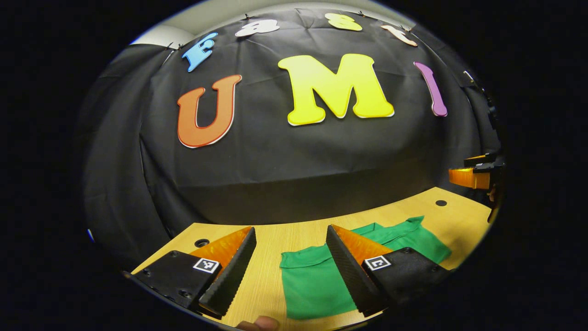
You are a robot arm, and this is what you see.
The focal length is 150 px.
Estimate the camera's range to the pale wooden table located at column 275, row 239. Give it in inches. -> Its depth is about 14.3 inches.
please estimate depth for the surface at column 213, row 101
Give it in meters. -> Approximately 0.414 meters.
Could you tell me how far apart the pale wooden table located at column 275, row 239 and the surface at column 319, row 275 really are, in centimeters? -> Around 18.8 centimeters.
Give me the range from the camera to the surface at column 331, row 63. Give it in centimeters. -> 35.3 centimeters or so.
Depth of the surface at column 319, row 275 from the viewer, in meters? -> Estimated at 0.204 meters.
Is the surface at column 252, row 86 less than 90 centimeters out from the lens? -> yes
